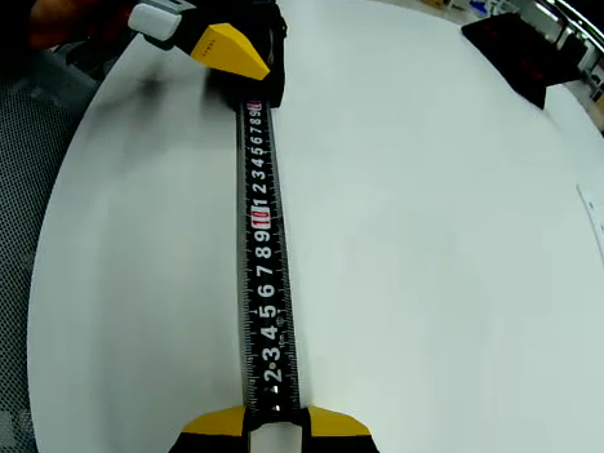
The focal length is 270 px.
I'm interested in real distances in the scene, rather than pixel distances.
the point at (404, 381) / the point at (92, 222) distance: 220 millimetres
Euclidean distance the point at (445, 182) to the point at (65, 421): 308 millimetres
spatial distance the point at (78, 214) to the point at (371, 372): 218 millimetres
